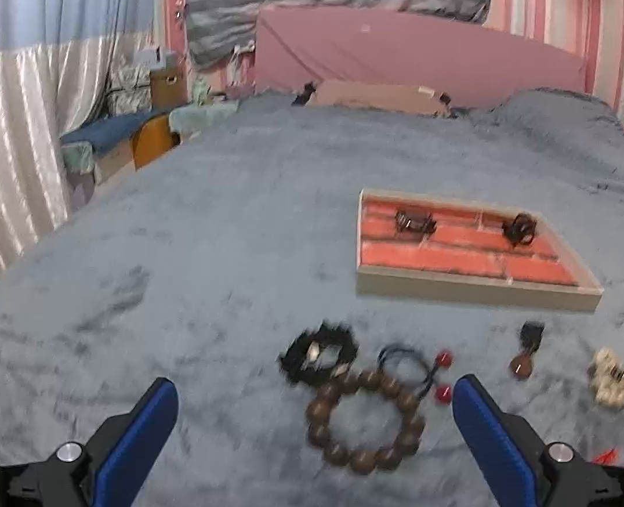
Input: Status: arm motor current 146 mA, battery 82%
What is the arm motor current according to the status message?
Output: 146 mA
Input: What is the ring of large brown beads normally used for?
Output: Wearing on the wrist
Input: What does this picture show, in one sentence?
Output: A robot gripper is held over a grey-covered bed with small accessories and a shallow red-lined box on it.
Input: How far away does the pink headboard at (417, 54) sit from the point where this was shot (millimeters)?
Output: 1719
Input: What's the depth of the surface at (152, 489) in this frame (millimeters)?
Output: 197
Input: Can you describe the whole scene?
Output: A bed with a grey cover and a pink headboard stands in a room with striped walls and a pale curtain. Several small accessories, including a brown bead bracelet and a black scrunchie, lie on the bed near a shallow box with a red interior. Two gripper fingers with blue pads reach in from the bottom of the picture.
Input: I need to know which is nearer the camera, the surface at (519, 431) or the black scrunchie at (317, 354).
Output: surface at (519, 431)
Input: I'm wondering how far the pink headboard at (417, 54) is from the black scrunchie at (317, 354). (in millimeters)
Output: 1940
